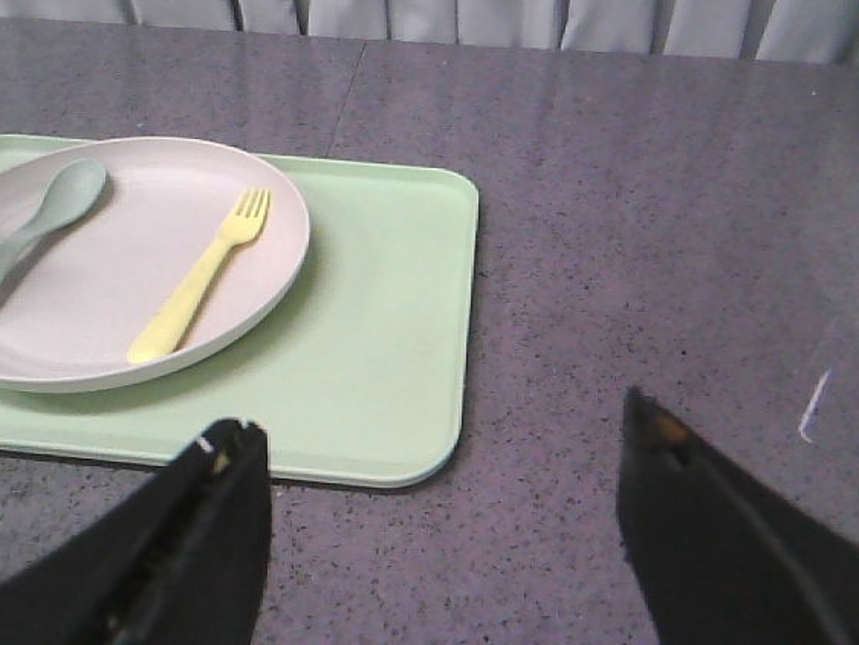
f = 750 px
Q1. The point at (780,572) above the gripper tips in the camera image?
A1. No.

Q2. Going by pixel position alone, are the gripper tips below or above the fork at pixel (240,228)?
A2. The gripper tips appear below the fork at pixel (240,228) in the image.

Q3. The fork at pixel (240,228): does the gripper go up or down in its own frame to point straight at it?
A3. Shift down.

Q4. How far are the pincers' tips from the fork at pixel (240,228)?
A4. It's 397 mm.

